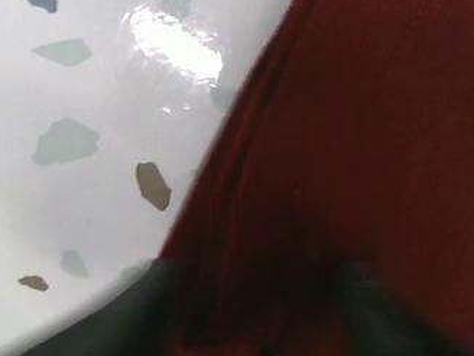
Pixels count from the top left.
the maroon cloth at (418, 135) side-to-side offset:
39mm to the right
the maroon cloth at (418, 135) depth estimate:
135mm
